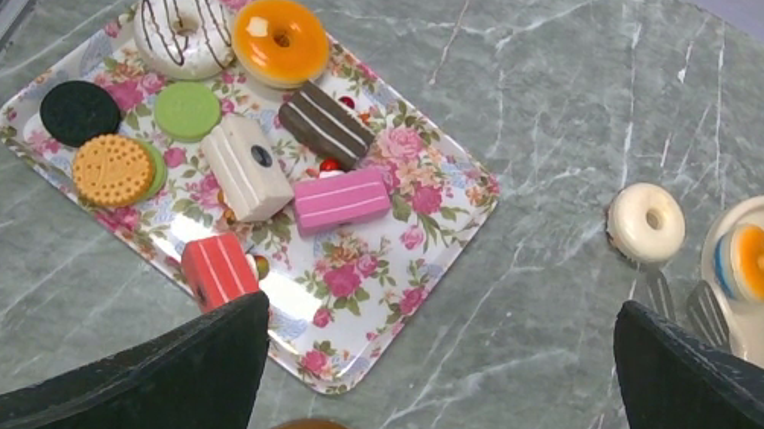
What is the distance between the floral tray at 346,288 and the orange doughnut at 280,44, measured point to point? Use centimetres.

18

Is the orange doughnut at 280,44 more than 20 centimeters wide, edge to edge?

No

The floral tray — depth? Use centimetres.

44

